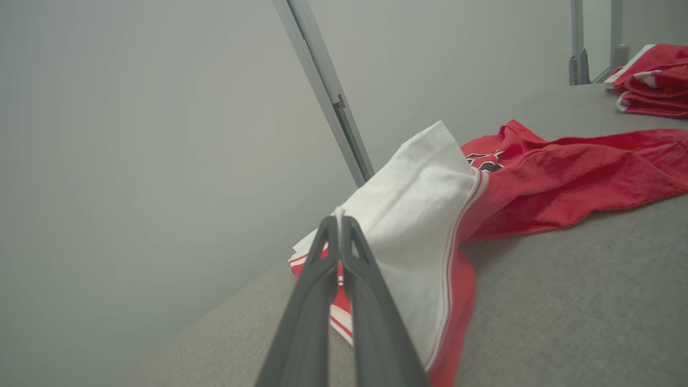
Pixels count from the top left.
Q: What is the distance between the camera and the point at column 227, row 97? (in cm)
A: 53.6 centimeters.
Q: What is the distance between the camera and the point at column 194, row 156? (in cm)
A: 53.7 centimeters.
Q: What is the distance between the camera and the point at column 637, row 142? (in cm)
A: 25.5 centimeters.
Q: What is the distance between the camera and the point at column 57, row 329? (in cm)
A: 49.8 centimeters.
